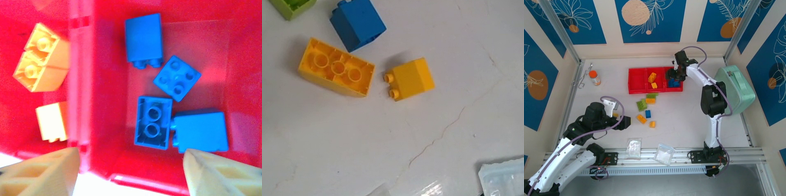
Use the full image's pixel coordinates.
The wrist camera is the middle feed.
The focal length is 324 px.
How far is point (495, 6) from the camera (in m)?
0.426
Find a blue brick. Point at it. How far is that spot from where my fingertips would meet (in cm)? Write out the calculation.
Where the fingertips would meet: at (387, 179), depth: about 9.4 cm
Blue brick: at (358, 23), depth: about 28.9 cm
Ahead = object depth - fingertip depth = 28.9 - 9.4 = 19.5 cm
Right of the fingertips: about -2.3 cm
Down from the fingertips: about -6.7 cm
Straight-line distance = sqrt(ahead^2 + right^2 + down^2) = sqrt(19.5^2 + (-2.3)^2 + (-6.7)^2) = 20.7 cm
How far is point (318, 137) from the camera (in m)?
0.276
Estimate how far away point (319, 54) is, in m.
0.279
